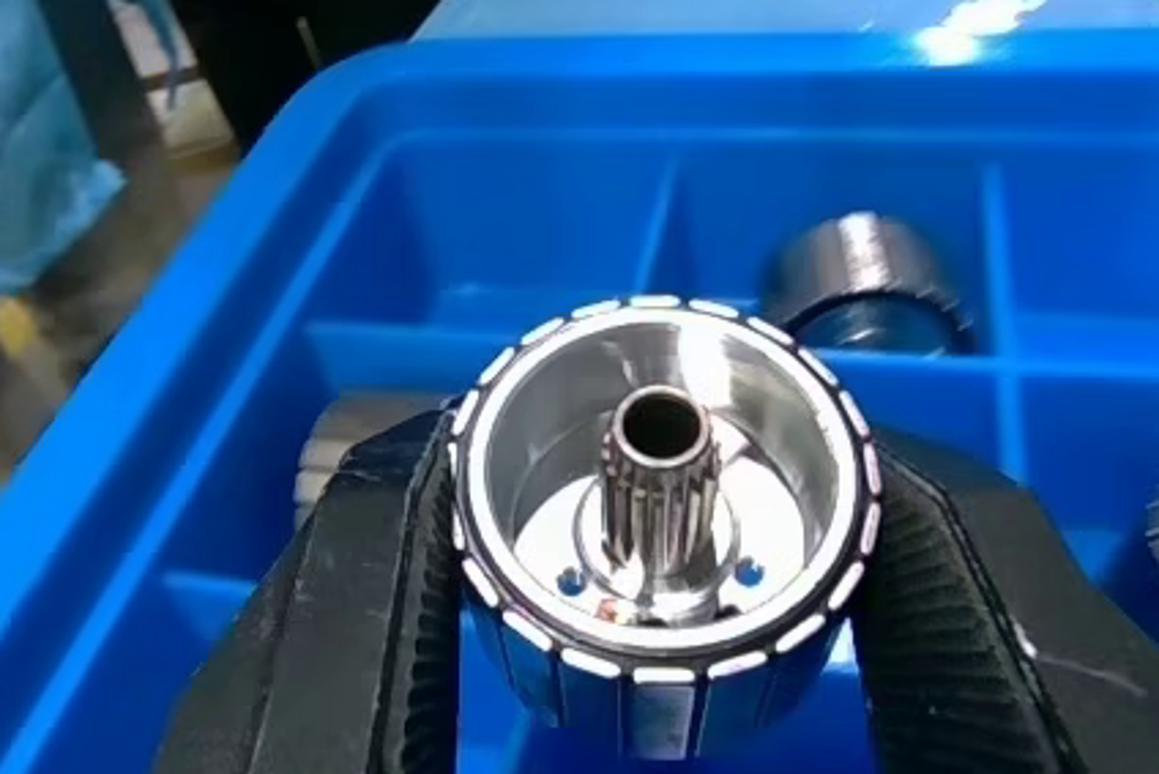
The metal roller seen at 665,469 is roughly 3.2 centimetres across.
